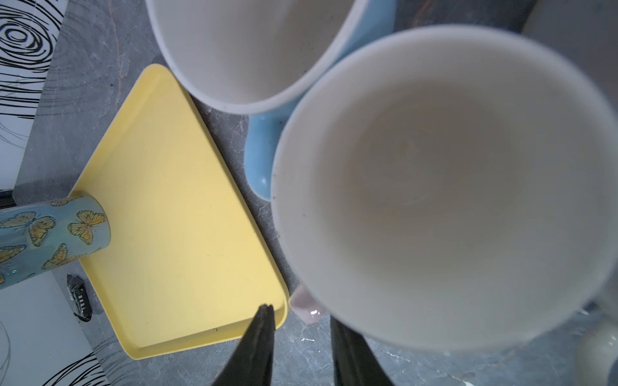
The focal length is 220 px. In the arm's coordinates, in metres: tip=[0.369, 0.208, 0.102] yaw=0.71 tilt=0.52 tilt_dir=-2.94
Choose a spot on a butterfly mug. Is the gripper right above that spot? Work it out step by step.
Butterfly mug: pixel (50, 234)
Where the gripper would land: (349, 236)
Error right in the picture ≈ -0.364 m
Error up in the picture ≈ -0.039 m
Picture right, in the arm's axes = (cos(yaw), sin(yaw)) = (cos(0.71), sin(0.71)) = (0.758, 0.652)
Picture up, in the arm's axes = (-sin(yaw), cos(yaw)) = (-0.652, 0.758)
Move = error right × picture right + error up × picture up = -0.364 × (0.758, 0.652) + (-0.039) × (-0.652, 0.758) = (-0.250, -0.267) m
Target = tip + move = (0.369, 0.208) + (-0.250, -0.267) = (0.119, -0.059) m
Length of the move = √((-0.250)² + (-0.267)²) = 0.366 m
Lined up (within 0.02 m)? 0.366 ≥ 0.02, so no
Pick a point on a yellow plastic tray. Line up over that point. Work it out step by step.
Yellow plastic tray: pixel (183, 275)
Where the gripper would land: (349, 236)
Error right in the picture ≈ -0.208 m
Error up in the picture ≈ -0.087 m
Picture right, in the arm's axes = (cos(yaw), sin(yaw)) = (cos(0.71), sin(0.71)) = (0.758, 0.652)
Picture up, in the arm's axes = (-sin(yaw), cos(yaw)) = (-0.652, 0.758)
Move = error right × picture right + error up × picture up = -0.208 × (0.758, 0.652) + (-0.087) × (-0.652, 0.758) = (-0.101, -0.202) m
Target = tip + move = (0.369, 0.208) + (-0.101, -0.202) = (0.268, 0.006) m
Length of the move = √((-0.101)² + (-0.202)²) = 0.226 m
Lined up already (within 0.02 m)? 0.226 ≥ 0.02, so no
